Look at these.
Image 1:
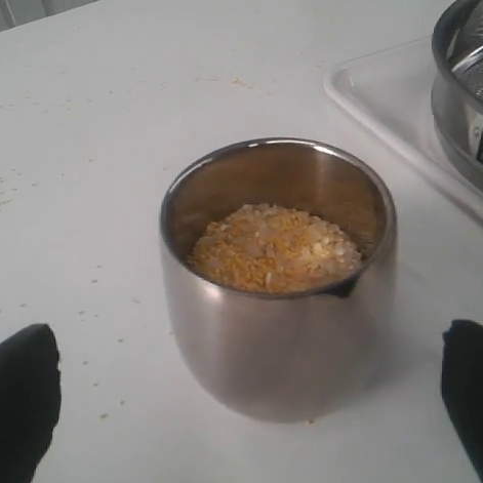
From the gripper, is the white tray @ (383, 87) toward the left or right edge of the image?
right
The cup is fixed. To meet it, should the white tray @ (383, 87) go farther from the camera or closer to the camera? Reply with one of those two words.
closer
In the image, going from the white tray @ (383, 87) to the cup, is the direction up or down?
down
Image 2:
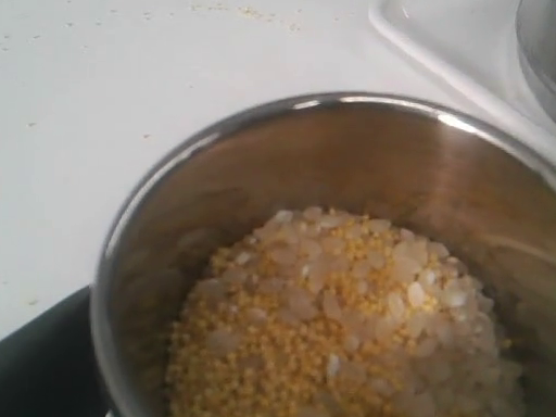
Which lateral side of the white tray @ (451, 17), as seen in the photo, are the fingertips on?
left
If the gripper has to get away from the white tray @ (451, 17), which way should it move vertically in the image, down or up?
down
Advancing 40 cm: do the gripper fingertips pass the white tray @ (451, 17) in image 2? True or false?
True
